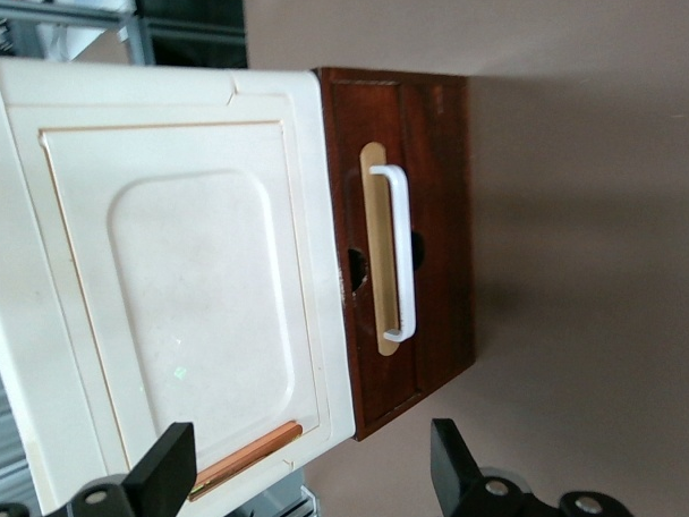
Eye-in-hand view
Q: distance between the surface at (222, 229) and the surface at (645, 50)? A rough figure will do.
37 cm
The surface at (543, 390) closer than the surface at (413, 480)?
Yes
Of the surface at (627, 440) and the surface at (443, 448), which is a longer way from the camera?
The surface at (627, 440)
